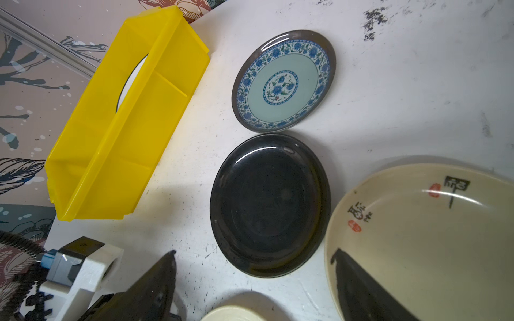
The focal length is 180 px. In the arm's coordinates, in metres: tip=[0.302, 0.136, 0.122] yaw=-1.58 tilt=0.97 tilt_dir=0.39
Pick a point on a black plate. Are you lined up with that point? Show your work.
Black plate: at (270, 195)
Spot straight below the gripper: (306, 253)
Gap right in the image ≈ -0.041 m
Gap up in the image ≈ 0.058 m
Image right, in the arm's axes = (cos(yaw), sin(yaw)) = (cos(-1.58), sin(-1.58)) = (-0.009, -1.000)
Image up, in the arm's axes = (-sin(yaw), cos(yaw)) = (1.000, -0.009)
Move = gap right · image right + gap up · image up = -0.041 · (-0.009, -1.000) + 0.058 · (1.000, -0.009) = (0.058, 0.040) m
Target = tip + move = (0.302, 0.136) + (0.058, 0.040) = (0.360, 0.176) m
Distance to move = √(0.058² + 0.040²) = 0.070 m
Lined up (within 0.02 m)? 0.070 ≥ 0.02, so no
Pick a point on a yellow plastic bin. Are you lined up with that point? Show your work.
Yellow plastic bin: at (104, 157)
Spot straight below the gripper: (306, 253)
Gap right in the image ≈ -0.276 m
Gap up in the image ≈ 0.118 m
Image right, in the arm's axes = (cos(yaw), sin(yaw)) = (cos(-1.58), sin(-1.58)) = (-0.009, -1.000)
Image up, in the arm's axes = (-sin(yaw), cos(yaw)) = (1.000, -0.009)
Move = gap right · image right + gap up · image up = -0.276 · (-0.009, -1.000) + 0.118 · (1.000, -0.009) = (0.120, 0.275) m
Target = tip + move = (0.302, 0.136) + (0.120, 0.275) = (0.422, 0.411) m
Distance to move = √(0.120² + 0.275²) = 0.300 m
Lined up (within 0.02 m)? 0.300 ≥ 0.02, so no
